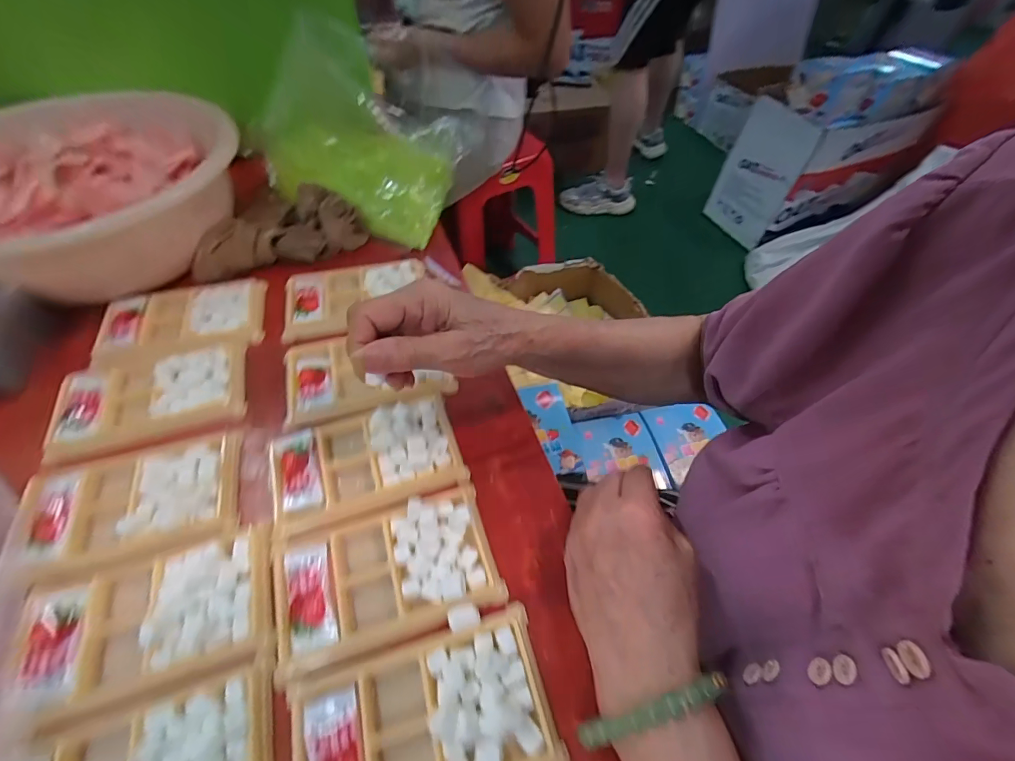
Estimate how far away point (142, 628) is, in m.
0.253
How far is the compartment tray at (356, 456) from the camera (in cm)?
32.1
